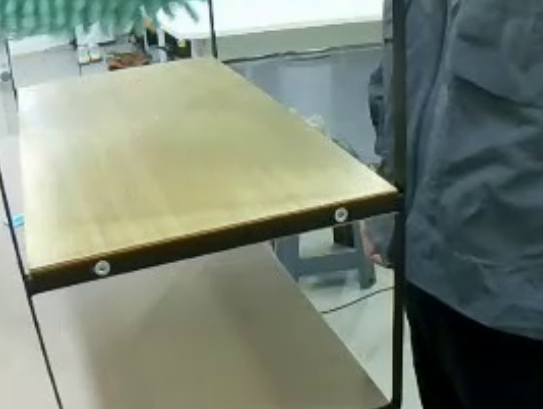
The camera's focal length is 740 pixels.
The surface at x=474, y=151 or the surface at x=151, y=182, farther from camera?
The surface at x=474, y=151
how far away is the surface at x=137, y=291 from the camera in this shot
Roughly 64.0 centimeters
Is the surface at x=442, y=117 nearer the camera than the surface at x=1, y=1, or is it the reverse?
The surface at x=1, y=1
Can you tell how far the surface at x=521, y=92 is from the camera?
Roughly 53.0 centimeters
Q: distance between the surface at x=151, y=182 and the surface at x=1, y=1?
Roughly 18.0 centimeters
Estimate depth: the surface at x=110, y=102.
Roughly 60.3 centimeters
